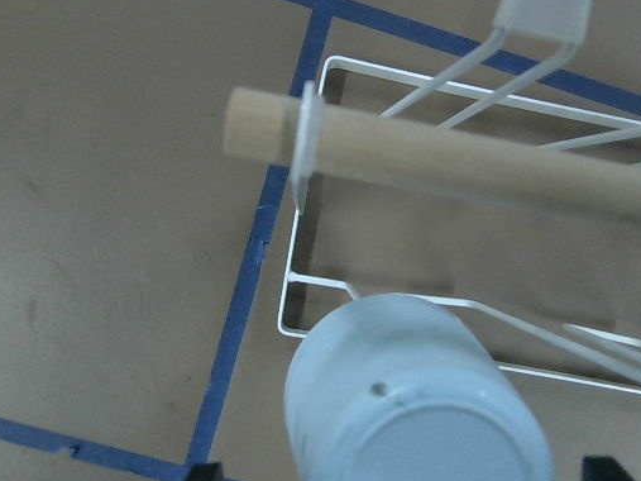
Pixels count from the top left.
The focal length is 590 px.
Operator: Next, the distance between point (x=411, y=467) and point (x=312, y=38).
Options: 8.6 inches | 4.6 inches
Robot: 8.6 inches
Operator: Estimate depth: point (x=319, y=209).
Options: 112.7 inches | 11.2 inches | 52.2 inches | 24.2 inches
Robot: 11.2 inches
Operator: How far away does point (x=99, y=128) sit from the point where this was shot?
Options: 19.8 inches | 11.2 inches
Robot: 11.2 inches
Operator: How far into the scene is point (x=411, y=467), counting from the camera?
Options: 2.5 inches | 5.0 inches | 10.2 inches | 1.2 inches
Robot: 5.0 inches
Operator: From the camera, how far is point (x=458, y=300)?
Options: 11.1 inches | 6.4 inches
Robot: 11.1 inches
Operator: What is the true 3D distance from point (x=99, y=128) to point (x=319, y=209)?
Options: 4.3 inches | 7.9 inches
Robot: 4.3 inches
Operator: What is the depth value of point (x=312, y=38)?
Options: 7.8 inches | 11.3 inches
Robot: 11.3 inches
